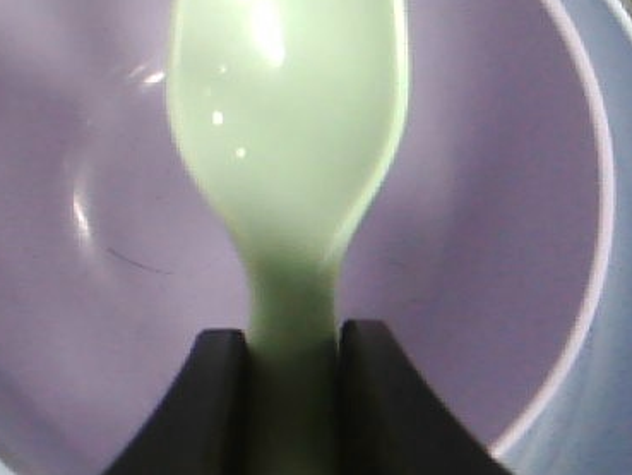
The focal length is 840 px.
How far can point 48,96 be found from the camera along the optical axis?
0.18 m

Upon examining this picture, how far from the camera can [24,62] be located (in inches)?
6.64

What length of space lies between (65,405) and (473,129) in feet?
0.35

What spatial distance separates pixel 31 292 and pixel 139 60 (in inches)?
2.23

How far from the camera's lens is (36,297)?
6.80 inches

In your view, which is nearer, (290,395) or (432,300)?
(290,395)

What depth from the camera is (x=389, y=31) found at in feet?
0.44

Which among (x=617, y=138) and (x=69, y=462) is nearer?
(x=69, y=462)

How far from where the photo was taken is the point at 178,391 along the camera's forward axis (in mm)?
97

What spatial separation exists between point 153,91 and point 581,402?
0.13 m

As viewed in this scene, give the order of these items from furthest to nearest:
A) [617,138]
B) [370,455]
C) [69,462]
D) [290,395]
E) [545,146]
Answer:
[617,138]
[545,146]
[69,462]
[290,395]
[370,455]

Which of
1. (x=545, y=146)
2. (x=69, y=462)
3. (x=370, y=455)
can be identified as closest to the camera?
(x=370, y=455)

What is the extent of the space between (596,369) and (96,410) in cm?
11.8

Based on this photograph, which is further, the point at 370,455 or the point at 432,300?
the point at 432,300

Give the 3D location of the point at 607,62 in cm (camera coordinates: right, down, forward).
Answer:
(7.0, -4.2, 20.5)

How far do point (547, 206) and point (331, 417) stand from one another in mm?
84

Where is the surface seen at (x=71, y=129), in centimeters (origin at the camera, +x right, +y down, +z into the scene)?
(-5.5, -2.4, 18.5)

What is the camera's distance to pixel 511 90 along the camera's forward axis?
0.18m

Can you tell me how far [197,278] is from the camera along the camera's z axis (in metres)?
0.20

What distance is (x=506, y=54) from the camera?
183 mm

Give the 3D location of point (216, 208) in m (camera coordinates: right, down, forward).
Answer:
(-0.015, -0.004, 0.125)

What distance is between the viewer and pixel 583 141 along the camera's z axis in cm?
17.0
